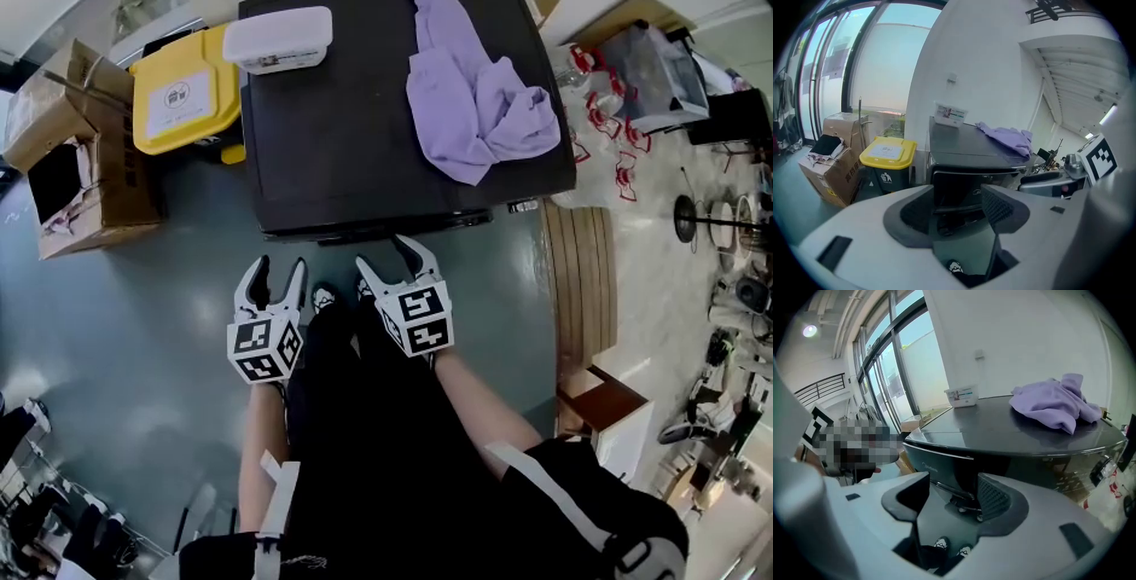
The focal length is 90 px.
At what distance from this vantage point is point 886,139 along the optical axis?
2.018ft

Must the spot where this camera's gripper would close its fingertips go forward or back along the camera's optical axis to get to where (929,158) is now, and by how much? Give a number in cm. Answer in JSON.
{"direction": "forward", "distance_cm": 3.5}

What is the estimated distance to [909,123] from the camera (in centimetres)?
77.3

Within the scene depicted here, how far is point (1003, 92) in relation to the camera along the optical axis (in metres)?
0.980

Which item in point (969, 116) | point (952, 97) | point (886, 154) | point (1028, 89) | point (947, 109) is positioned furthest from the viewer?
point (1028, 89)

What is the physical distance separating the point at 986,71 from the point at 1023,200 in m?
1.194

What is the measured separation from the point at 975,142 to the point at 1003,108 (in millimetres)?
1151

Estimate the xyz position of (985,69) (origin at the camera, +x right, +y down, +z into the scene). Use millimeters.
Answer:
(348, -868, 762)

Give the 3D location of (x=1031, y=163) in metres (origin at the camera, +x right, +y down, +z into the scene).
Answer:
(0.260, 0.069, 0.230)

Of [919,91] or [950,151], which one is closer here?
[950,151]

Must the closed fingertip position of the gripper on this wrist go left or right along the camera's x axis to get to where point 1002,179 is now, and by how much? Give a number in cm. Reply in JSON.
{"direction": "right", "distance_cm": 9.7}

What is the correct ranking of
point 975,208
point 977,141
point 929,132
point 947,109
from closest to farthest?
point 975,208, point 929,132, point 977,141, point 947,109

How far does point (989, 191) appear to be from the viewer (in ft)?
0.246

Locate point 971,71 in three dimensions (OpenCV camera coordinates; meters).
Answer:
(0.164, -0.770, 0.739)

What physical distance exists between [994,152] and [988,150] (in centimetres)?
1.8

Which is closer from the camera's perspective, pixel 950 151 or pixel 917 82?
pixel 950 151

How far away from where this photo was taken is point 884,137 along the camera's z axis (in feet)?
2.079

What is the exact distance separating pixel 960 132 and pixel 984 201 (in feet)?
0.895

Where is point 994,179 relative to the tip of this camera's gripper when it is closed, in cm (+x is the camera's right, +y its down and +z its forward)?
(7.2, 2.0, 5.1)

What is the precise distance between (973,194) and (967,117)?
926 millimetres

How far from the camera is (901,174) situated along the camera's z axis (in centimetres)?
50.9

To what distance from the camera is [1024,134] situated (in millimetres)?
319

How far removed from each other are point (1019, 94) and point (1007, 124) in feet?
1.833

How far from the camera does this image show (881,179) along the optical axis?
1.635 feet

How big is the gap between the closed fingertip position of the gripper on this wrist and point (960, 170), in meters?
0.031

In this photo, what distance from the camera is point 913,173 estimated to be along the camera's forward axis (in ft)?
3.193

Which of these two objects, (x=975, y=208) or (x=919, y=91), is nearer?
(x=975, y=208)
